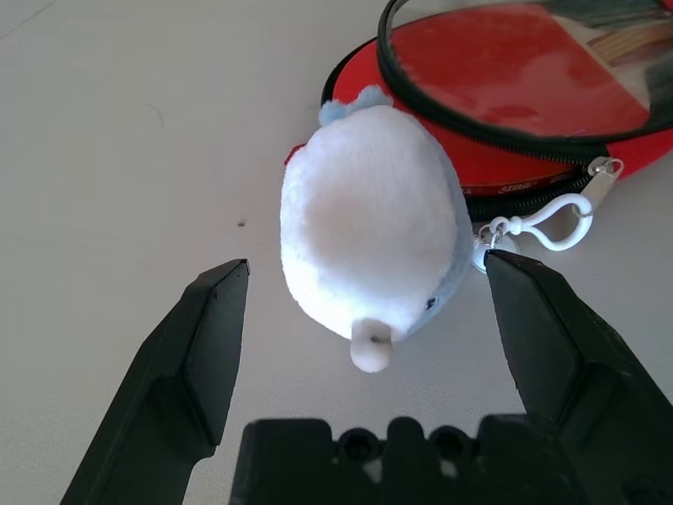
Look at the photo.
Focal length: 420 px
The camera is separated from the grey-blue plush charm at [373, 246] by 13.6 centimeters.
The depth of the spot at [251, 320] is 18.4 centimeters.
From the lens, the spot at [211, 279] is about 10.5 centimeters away.
